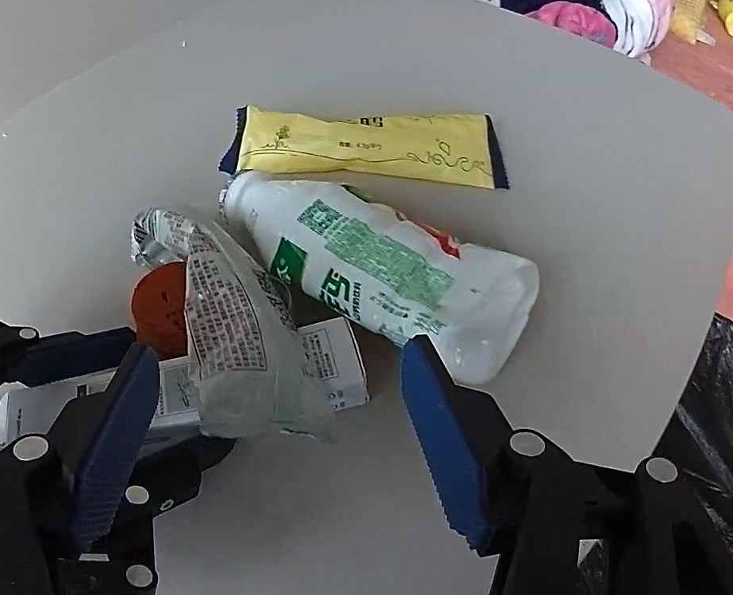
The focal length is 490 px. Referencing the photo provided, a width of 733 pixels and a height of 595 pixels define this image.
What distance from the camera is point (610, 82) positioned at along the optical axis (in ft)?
0.960

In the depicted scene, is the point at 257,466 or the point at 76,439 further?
the point at 257,466

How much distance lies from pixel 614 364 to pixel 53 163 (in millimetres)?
358

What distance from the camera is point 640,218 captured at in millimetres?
227

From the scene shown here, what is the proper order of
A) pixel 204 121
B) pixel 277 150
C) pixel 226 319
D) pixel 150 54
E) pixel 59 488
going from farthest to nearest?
pixel 150 54 > pixel 204 121 > pixel 277 150 > pixel 226 319 > pixel 59 488

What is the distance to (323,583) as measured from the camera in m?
0.148

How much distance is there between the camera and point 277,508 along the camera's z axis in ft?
0.538

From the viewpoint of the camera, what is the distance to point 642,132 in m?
0.264

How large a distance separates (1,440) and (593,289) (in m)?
0.256

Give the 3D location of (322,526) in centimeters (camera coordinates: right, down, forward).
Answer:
(-1.2, 8.1, 16.0)

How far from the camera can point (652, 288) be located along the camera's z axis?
20.5 centimetres

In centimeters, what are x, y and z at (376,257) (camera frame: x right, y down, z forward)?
(0.3, -1.4, 17.1)

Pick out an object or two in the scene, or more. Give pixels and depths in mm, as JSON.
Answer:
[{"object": "wrapper", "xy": [246, 352], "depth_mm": 136}]

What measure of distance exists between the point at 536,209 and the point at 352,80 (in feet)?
0.517

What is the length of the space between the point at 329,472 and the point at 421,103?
0.222 m

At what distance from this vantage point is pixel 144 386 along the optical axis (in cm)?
10.1

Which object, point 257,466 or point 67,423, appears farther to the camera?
point 257,466

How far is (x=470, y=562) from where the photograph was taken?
0.150 meters
